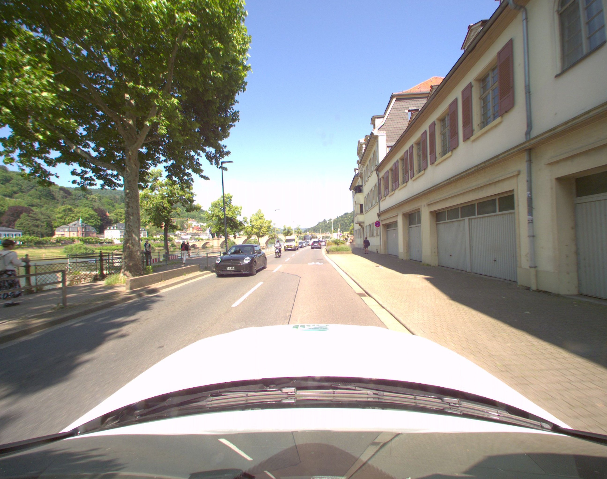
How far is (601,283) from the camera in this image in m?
4.89

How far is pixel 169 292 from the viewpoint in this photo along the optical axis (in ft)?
23.1

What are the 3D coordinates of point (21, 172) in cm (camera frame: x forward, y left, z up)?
(964, 1213, 275)

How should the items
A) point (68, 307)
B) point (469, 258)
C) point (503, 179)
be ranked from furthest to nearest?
point (469, 258) > point (503, 179) > point (68, 307)

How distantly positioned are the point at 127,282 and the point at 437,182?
45.1 feet

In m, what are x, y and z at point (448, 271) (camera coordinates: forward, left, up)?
(9.55, -5.91, -1.40)

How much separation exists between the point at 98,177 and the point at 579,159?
19063 mm

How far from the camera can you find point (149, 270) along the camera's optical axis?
9.97 m

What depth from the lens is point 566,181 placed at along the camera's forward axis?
5462 millimetres

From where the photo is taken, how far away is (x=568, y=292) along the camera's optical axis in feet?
17.8

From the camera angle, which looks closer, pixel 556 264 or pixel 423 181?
pixel 556 264

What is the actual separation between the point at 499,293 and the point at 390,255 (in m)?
14.0

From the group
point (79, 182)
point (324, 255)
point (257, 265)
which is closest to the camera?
point (257, 265)

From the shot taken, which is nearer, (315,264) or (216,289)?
(216,289)

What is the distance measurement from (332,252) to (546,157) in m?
19.4

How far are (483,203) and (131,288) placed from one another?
12.3 m

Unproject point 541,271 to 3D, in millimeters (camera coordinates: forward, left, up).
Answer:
(5835, -6008, -838)

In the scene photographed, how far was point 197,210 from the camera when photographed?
71.6 feet

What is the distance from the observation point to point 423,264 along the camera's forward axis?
12168 millimetres

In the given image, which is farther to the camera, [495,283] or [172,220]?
[172,220]

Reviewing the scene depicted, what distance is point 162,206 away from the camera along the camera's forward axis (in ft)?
65.8

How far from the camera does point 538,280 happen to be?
591 cm

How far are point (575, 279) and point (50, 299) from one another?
43.3 feet
